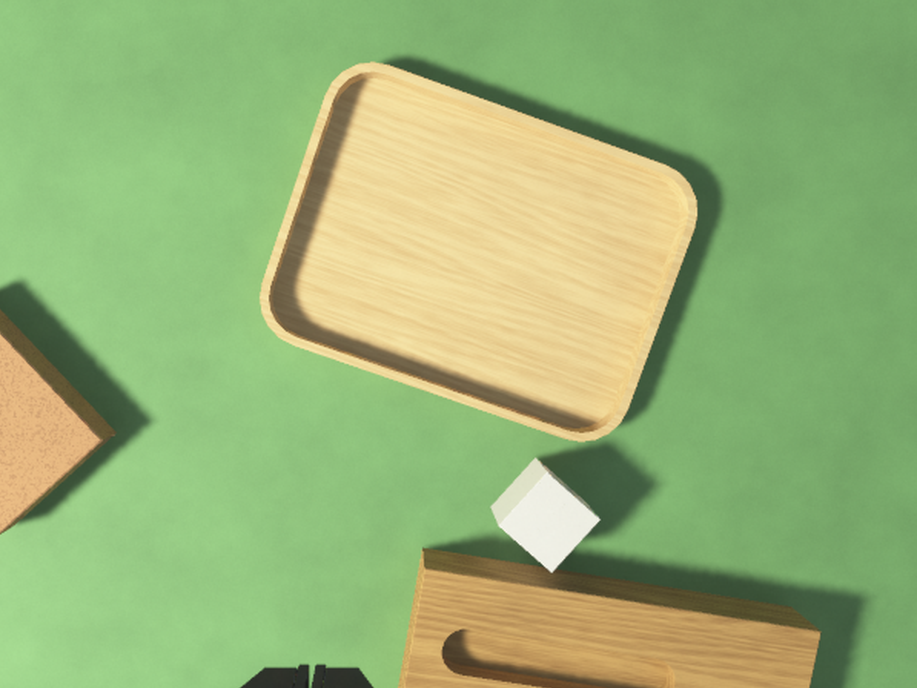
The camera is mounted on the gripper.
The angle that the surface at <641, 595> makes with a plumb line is 0°.
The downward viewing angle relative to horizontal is 84°.
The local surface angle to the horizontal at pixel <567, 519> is 0°.
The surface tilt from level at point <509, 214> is 0°.
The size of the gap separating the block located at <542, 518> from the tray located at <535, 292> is 1.7 cm.
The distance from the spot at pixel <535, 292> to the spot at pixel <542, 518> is 11.9 cm.
